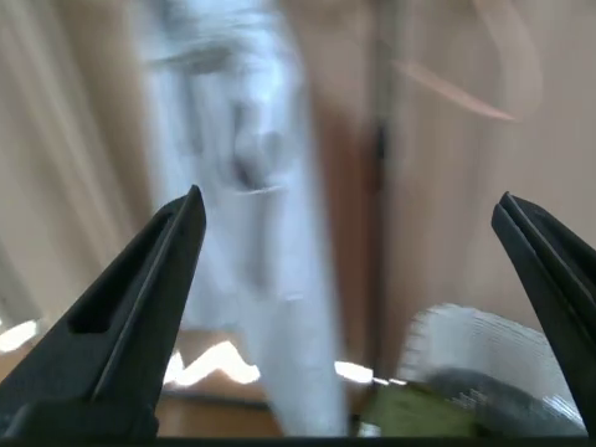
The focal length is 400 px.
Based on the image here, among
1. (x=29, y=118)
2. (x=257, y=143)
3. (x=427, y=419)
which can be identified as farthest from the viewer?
(x=29, y=118)

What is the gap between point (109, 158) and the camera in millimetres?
760

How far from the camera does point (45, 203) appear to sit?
81.1cm

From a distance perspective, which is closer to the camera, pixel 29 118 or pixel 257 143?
pixel 257 143

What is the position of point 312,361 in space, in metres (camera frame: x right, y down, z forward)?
(0.018, 0.167, 0.484)

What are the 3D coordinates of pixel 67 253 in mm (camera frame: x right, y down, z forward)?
(-504, 67, 906)

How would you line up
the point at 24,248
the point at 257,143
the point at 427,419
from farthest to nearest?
the point at 24,248, the point at 427,419, the point at 257,143

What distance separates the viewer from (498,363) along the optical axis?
0.731m

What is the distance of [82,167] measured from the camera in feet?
2.549

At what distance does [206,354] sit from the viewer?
1.123m

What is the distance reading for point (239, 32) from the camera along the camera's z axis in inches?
11.70

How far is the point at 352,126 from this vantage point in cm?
66.6

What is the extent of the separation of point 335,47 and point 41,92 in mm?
496

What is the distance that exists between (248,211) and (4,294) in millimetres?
927

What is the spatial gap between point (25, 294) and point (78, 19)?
0.712 m

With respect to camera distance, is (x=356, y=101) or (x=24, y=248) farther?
(x=24, y=248)

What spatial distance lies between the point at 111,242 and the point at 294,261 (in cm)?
61.3

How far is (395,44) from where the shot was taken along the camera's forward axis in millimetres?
573

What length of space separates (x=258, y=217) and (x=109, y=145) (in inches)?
19.49

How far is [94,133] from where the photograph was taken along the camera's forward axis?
0.733 meters

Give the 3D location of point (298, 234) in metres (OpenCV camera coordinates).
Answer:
(0.002, 0.010, 0.402)

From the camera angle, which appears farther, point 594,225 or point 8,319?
point 8,319

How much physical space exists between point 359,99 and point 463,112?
6.69 inches
